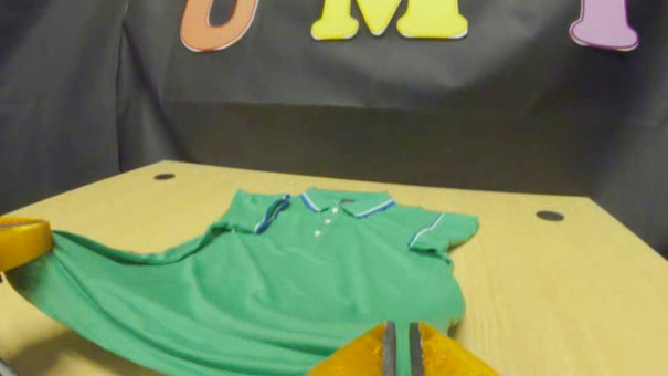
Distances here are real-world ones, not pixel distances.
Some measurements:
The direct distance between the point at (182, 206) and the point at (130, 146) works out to 0.537 metres.
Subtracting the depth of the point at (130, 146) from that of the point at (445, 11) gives -0.358 metres.
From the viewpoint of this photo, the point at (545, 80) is 0.571 metres away.
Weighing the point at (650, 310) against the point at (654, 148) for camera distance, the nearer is the point at (650, 310).
